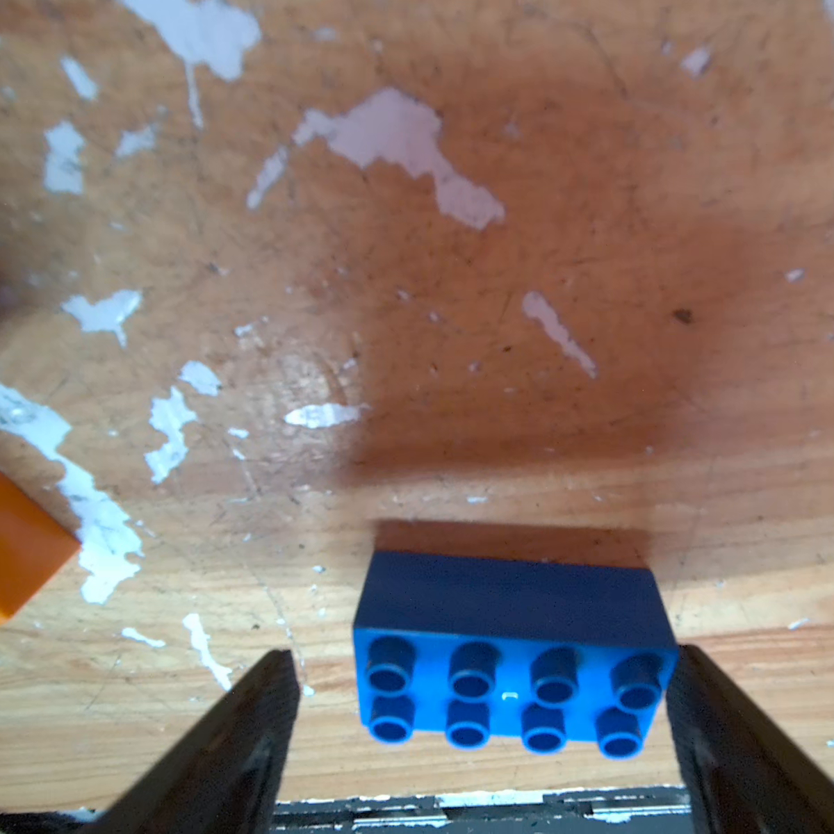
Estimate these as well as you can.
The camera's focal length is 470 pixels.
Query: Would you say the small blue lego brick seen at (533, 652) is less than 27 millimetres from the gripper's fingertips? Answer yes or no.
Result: Yes.
